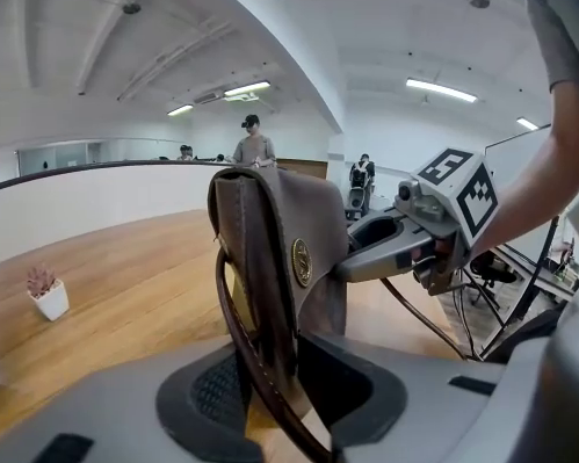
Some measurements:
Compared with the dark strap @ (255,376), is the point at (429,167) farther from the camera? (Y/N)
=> Y
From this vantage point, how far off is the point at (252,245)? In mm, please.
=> 95 millimetres
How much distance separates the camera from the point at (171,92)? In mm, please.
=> 3557 millimetres
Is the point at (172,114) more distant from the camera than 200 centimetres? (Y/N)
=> Y
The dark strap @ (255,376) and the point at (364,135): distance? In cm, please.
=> 460.7 centimetres
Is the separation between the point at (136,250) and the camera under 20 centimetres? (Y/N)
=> N
